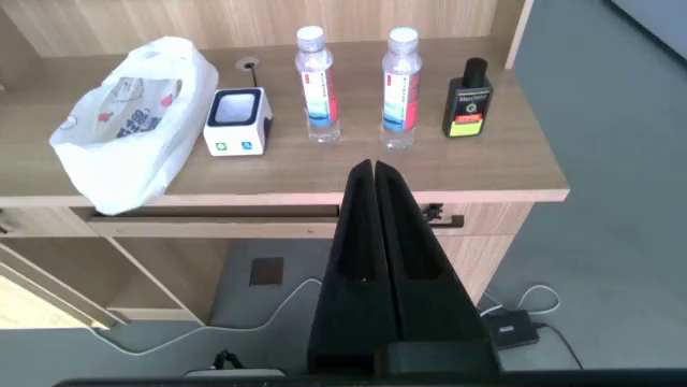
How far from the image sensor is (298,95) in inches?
27.08

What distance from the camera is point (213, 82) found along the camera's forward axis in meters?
0.682
